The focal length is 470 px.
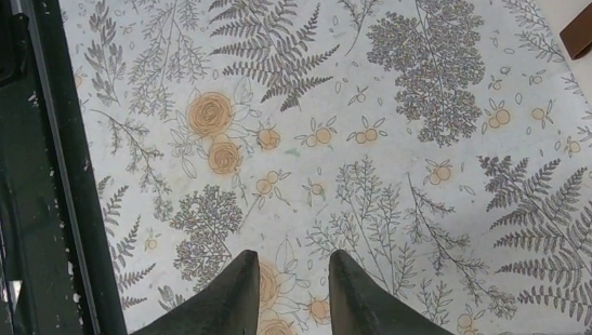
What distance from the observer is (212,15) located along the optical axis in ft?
1.380

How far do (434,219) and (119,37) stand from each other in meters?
0.320

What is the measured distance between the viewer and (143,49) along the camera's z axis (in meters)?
0.427

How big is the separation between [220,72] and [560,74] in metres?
0.264

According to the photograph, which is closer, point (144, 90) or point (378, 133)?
point (378, 133)

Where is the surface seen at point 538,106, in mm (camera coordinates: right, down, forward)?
(175, -44, 341)

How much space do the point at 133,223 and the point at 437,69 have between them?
0.271 meters

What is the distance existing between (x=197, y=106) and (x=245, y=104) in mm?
42

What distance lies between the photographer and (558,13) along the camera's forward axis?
337 mm

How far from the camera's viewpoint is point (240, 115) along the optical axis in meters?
0.389

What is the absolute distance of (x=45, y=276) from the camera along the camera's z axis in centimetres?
38.4

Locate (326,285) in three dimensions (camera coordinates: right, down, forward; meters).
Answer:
(0.022, 0.087, 0.337)

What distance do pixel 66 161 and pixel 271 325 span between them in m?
0.236

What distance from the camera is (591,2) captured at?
0.959ft

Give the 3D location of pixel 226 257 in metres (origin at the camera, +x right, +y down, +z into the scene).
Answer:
(-0.054, 0.070, 0.358)

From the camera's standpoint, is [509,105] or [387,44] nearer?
[509,105]

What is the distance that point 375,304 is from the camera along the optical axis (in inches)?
3.75

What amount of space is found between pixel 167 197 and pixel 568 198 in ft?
0.983

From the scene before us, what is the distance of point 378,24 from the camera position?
1.265 feet

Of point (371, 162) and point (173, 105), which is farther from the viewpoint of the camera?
point (173, 105)

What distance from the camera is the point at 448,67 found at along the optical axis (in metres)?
0.363
